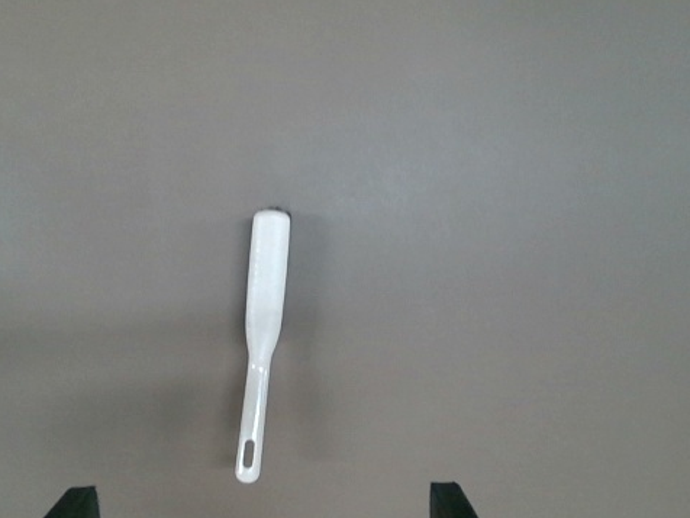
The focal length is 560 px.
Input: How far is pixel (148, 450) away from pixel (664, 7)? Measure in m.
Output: 0.742 meters.
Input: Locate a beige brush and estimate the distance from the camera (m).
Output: (265, 331), 0.574 meters
